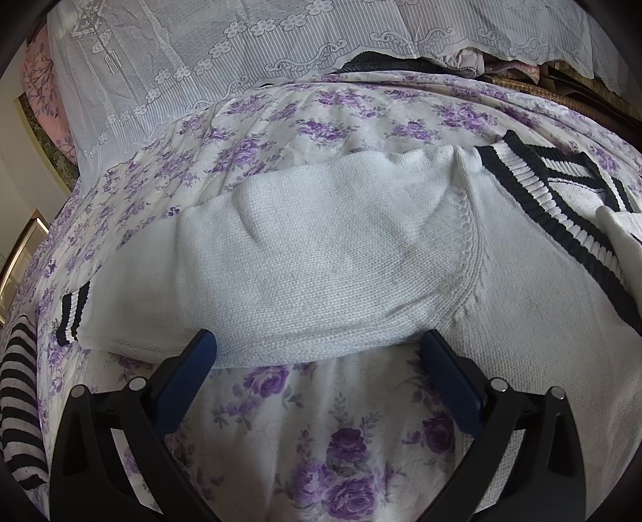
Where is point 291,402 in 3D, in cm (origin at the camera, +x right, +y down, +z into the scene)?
(-1.1, 5.7, 8.8)

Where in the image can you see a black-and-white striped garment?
[20,402]

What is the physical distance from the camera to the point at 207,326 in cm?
11.2

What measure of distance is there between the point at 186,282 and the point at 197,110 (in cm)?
53.5

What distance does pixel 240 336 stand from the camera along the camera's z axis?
0.106 metres

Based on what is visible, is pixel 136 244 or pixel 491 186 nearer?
pixel 491 186

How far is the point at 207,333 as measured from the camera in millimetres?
99

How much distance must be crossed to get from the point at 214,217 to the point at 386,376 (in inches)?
5.68

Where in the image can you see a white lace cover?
(241, 49)

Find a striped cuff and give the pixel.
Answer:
(74, 312)

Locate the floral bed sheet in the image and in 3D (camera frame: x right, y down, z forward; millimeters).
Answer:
[312, 112], at (-5, -175, 248)

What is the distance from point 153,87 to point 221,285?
0.638m

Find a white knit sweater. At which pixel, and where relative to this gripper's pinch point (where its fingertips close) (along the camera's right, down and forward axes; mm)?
[321,257], offset (2, -38, -3)

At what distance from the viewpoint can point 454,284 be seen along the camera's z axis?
10.1 centimetres

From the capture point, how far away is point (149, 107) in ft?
1.408

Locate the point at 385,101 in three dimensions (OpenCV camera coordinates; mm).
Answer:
(87, -207, 257)

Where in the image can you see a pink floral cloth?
(39, 80)

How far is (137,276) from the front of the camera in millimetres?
142

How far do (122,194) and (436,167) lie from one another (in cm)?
45.7

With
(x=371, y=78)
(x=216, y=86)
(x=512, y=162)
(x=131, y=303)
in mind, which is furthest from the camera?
(x=216, y=86)

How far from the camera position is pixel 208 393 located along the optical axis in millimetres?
96

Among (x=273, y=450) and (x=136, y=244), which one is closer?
(x=273, y=450)

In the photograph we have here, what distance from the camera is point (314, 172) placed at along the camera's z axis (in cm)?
17.1
